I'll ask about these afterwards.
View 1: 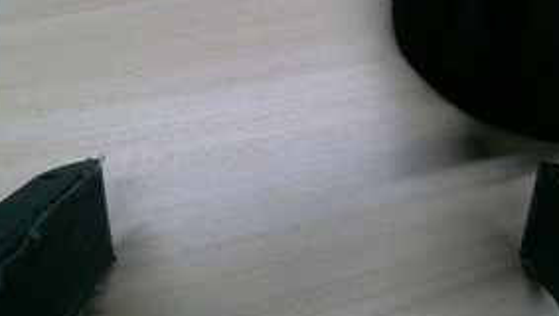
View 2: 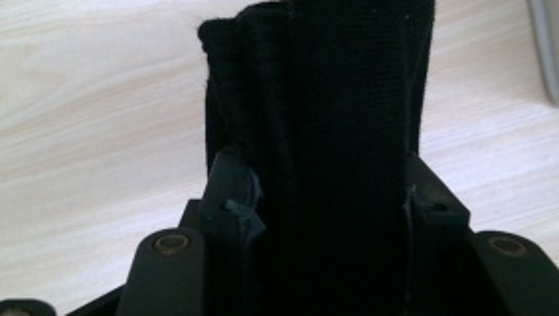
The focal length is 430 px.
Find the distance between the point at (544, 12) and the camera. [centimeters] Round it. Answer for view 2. 24 cm.
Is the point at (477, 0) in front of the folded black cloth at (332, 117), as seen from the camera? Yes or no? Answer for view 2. No.
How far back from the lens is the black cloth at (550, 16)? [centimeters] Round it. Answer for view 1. 8 cm.
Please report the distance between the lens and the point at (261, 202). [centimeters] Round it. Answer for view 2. 9 cm.
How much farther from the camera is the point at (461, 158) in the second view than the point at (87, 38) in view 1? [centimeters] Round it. 13 cm.
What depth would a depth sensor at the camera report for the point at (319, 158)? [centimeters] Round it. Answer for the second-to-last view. 11 cm.
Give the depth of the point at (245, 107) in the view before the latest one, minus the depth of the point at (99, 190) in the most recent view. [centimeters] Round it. -14 cm.
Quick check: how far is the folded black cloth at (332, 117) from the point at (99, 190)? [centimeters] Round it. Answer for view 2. 21 cm.
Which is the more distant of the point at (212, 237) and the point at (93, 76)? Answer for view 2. The point at (93, 76).
